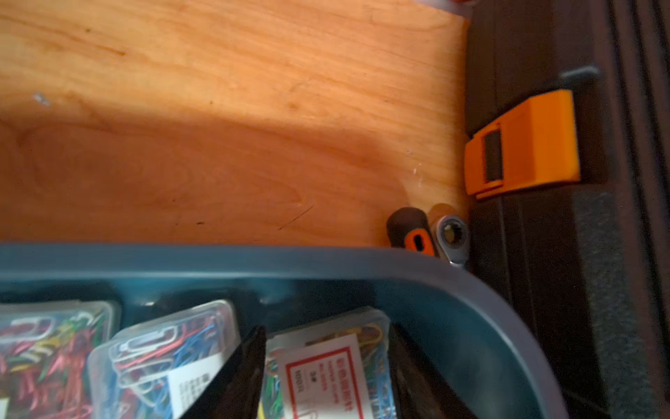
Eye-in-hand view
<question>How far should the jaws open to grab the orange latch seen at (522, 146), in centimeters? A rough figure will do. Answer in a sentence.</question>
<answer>For the orange latch seen at (522, 146), the width is 4 centimeters.</answer>
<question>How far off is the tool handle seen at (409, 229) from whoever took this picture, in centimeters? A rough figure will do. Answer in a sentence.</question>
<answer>The scene depth at the tool handle seen at (409, 229) is 13 centimeters.</answer>
